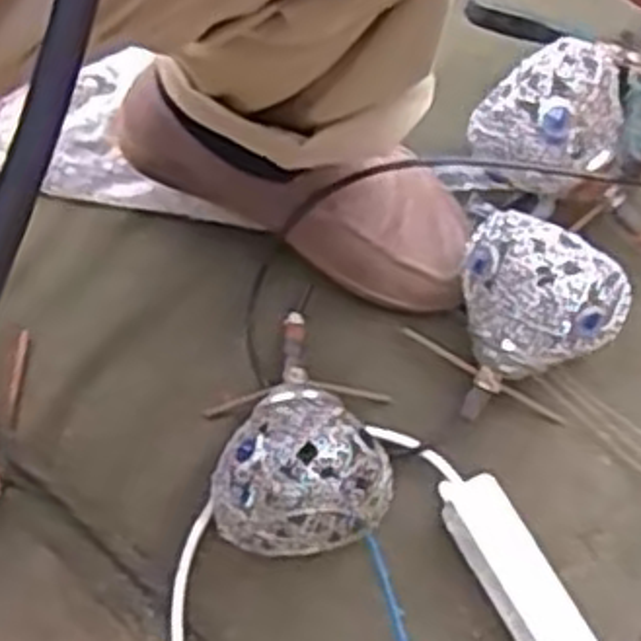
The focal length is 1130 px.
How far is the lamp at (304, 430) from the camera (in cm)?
69.8
